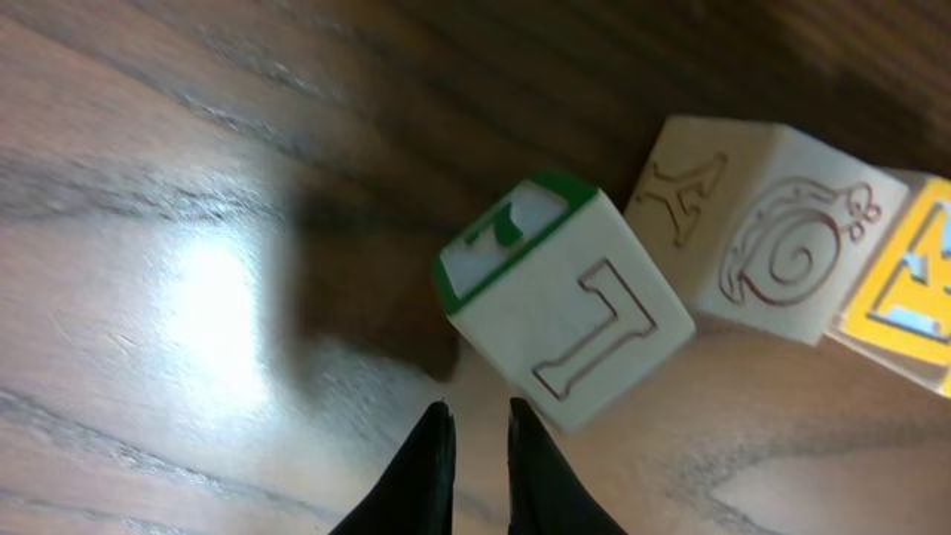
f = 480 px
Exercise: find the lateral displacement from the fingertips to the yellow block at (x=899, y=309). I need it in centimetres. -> right 8 cm
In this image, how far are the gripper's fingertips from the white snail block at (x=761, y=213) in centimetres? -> 7 cm
